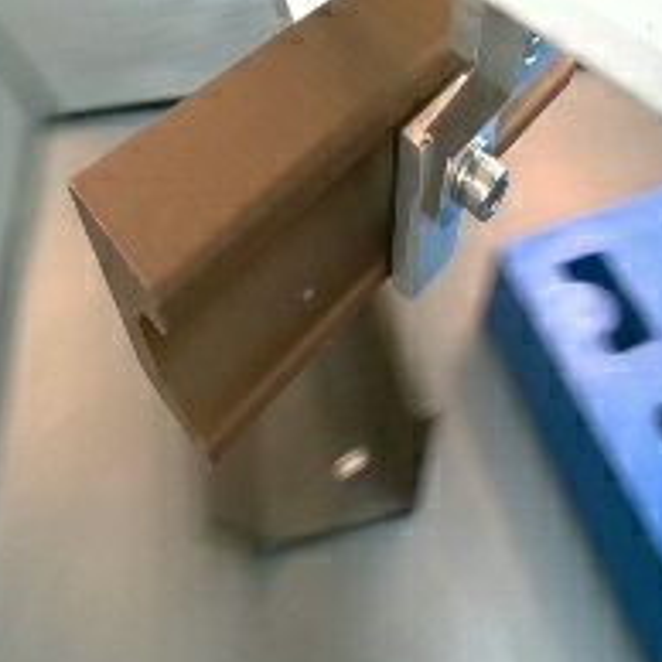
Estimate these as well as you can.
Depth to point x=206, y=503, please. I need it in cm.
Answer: 28.1 cm
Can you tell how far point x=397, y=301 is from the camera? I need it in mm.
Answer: 342 mm
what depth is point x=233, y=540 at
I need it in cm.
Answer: 27.2 cm
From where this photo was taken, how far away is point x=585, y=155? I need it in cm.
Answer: 41.5 cm
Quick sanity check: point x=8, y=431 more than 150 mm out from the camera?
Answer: yes
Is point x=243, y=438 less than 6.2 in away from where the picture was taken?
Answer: no
